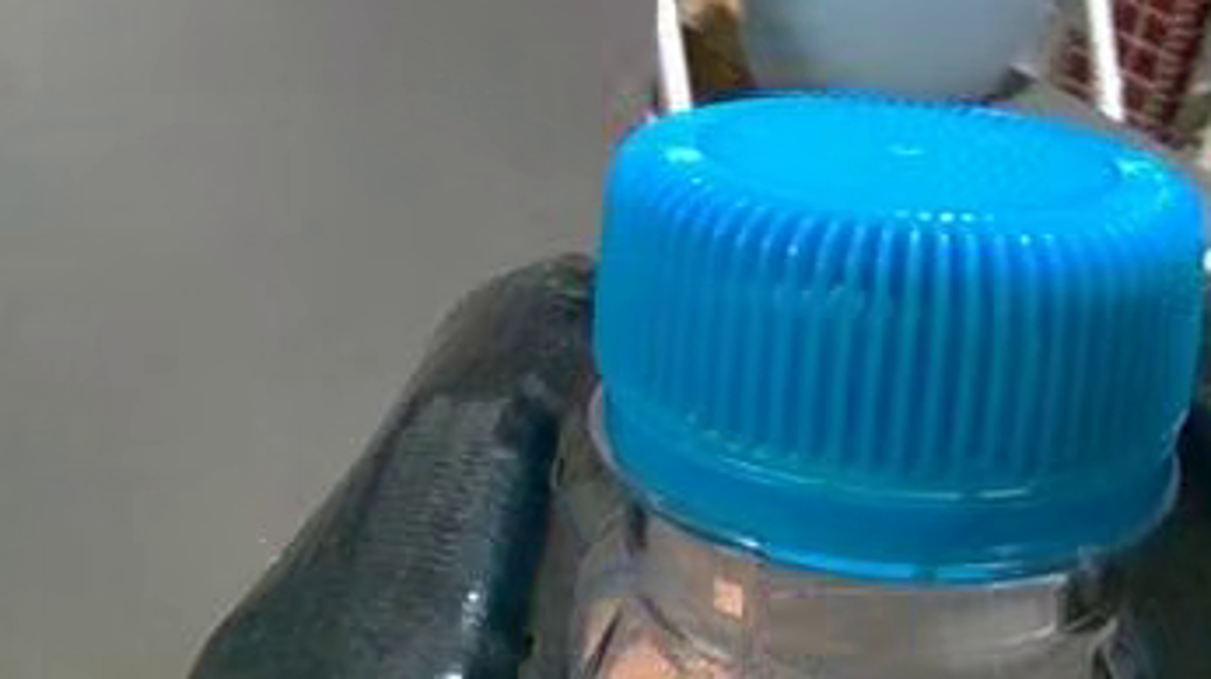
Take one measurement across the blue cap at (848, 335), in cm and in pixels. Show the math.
Actual span ≈ 3.0 cm
Edges: (595, 310), (1194, 370)
Span in pixels = √((1194 - 595)² + (370 - 310)²) = 602 px
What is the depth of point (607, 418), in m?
0.07
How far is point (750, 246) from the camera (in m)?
0.06
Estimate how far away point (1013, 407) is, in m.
0.06
